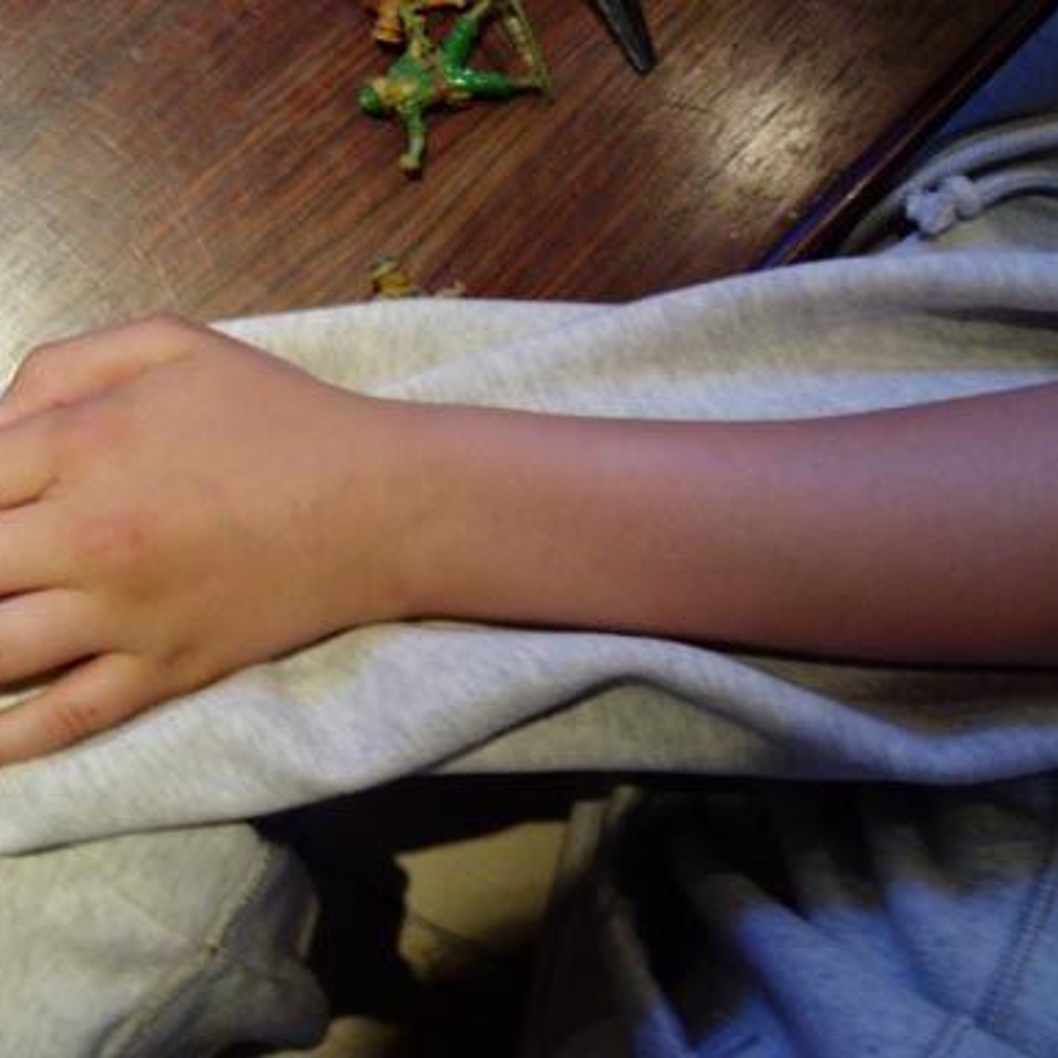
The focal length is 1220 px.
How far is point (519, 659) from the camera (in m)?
0.253
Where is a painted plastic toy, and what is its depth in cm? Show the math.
Position in the image: (400, 282)
Endpoints: (367, 274), (464, 296)
Size in the image = sqrt((464 - 367)^2 + (296 - 274)^2) = 99 px
Physical size ≈ 2.7 cm
Distance from the camera = focal length * physical size / size in the image = 1220 * 2.7 / 99 = 33.3 cm
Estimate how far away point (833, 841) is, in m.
0.294
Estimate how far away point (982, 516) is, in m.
0.242
